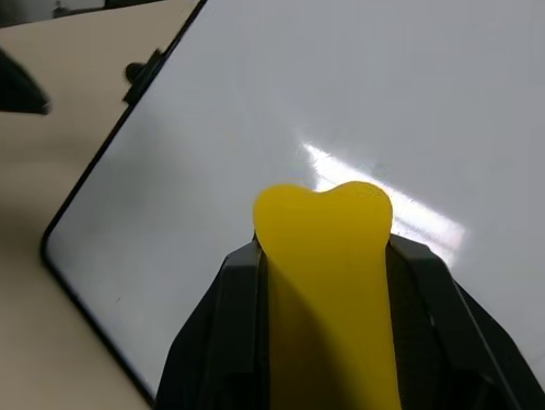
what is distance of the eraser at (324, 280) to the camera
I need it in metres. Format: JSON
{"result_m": 0.089}
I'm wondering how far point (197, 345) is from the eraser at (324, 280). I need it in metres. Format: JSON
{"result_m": 0.032}
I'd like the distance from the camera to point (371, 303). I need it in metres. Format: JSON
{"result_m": 0.088}
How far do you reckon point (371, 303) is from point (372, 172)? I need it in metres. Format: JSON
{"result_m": 0.062}
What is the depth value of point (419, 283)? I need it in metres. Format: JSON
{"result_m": 0.074}
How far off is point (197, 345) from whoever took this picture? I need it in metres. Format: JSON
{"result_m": 0.068}
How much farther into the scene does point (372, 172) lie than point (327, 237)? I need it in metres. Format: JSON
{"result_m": 0.049}
